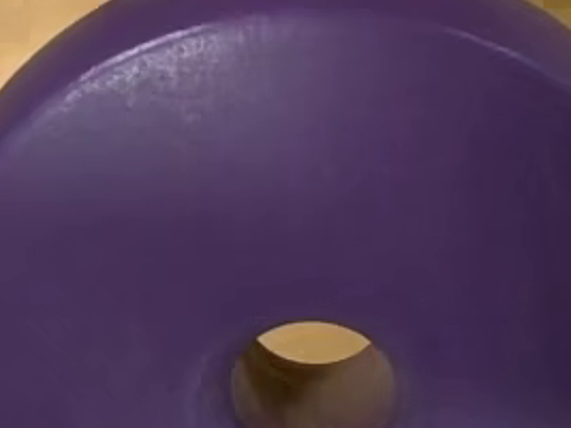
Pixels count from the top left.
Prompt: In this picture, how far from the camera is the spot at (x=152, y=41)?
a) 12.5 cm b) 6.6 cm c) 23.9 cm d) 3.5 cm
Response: b

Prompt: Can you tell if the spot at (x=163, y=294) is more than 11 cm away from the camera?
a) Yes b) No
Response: b

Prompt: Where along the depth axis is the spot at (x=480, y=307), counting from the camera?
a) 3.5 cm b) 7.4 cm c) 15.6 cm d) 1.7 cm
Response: b

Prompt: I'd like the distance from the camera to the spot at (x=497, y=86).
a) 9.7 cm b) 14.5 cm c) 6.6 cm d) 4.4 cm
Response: c

